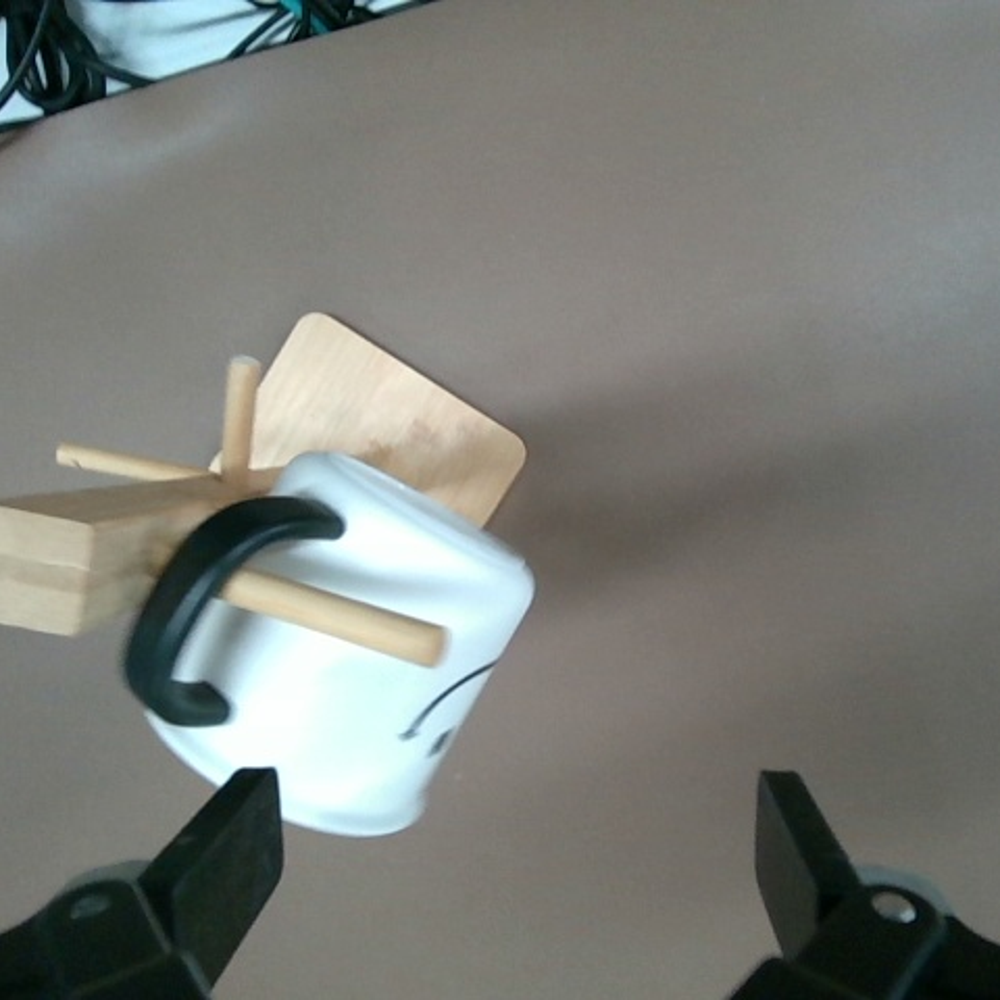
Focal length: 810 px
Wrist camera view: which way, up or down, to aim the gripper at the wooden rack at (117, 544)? up
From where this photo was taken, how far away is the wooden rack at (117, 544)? 7.5 in
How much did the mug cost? I can't tell the mug's price from the photo.
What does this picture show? A white mug with a black handle hangs from a peg on a wooden stand on a brownish surface, with two black gripper fingers at the bottom and dark cables in the top left corner.
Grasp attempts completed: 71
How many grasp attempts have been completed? 71 grasp attempts
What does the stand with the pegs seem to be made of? Light-coloured wood
